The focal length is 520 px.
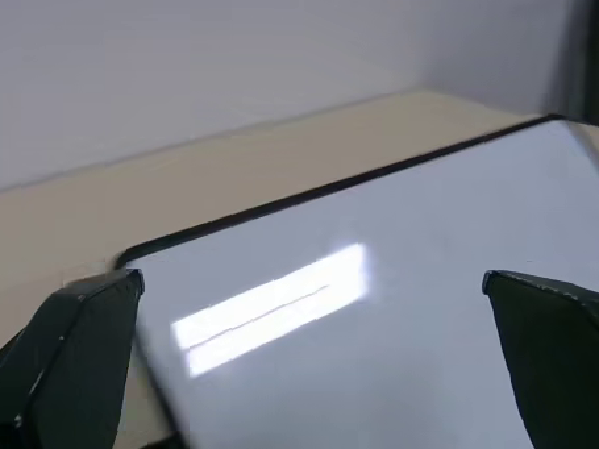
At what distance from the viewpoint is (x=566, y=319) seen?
80 mm

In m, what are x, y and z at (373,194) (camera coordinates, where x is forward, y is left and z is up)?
(0.242, -0.034, 0.014)

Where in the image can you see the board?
[381,360]

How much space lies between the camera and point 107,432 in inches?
3.18

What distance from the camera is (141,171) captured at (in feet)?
1.683

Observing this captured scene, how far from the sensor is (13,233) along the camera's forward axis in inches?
16.84

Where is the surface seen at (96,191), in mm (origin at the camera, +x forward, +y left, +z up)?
(480, 190, 31)

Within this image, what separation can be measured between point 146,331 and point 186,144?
40.4 centimetres

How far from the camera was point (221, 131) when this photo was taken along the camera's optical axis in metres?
0.566

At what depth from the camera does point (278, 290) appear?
202mm

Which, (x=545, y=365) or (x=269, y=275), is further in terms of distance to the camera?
(x=269, y=275)

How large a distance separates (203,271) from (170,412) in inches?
2.06

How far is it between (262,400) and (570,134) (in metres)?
0.256

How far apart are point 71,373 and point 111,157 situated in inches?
18.01

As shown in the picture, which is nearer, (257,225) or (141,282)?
(141,282)

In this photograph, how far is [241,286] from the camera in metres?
0.197

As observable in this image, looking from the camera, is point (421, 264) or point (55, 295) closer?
point (55, 295)

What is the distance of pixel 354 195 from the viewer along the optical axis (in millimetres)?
238
